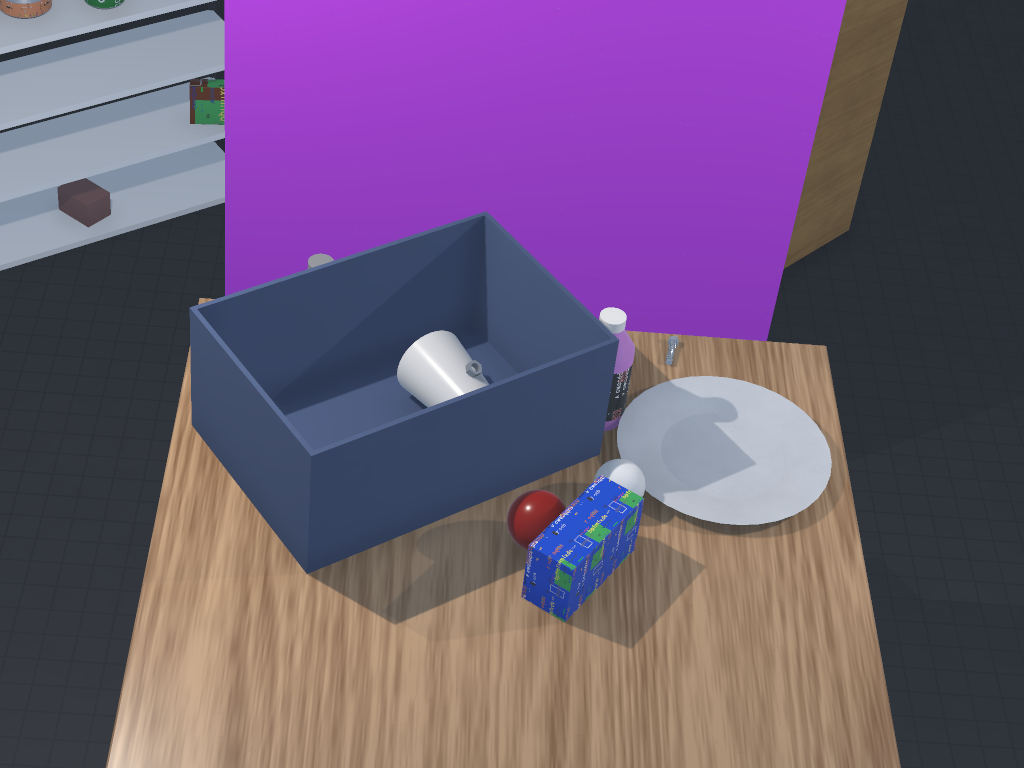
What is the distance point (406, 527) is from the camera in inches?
82.77

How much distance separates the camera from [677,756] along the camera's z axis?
1.92 meters

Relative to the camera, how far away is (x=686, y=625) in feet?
6.72

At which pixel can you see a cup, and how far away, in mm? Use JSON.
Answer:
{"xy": [437, 369], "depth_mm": 2199}

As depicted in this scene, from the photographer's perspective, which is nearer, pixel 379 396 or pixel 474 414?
pixel 474 414

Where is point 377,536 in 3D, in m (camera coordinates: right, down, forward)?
(-0.142, 0.161, 2.082)

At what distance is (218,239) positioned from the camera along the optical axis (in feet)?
11.45

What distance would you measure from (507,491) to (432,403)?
132 millimetres

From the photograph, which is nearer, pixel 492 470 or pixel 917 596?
pixel 492 470

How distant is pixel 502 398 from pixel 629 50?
0.68 m

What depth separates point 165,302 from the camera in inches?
131.70

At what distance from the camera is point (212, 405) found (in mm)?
2128

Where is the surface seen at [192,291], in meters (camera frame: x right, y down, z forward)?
(-0.548, -0.159, 3.374)

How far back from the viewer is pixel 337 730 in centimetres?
190.2

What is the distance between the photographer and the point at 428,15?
8.254ft

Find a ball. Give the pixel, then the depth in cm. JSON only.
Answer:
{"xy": [532, 515], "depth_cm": 206.3}

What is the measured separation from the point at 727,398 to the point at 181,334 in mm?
1271

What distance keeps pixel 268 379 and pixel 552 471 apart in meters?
0.34

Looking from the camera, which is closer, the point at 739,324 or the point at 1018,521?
the point at 739,324
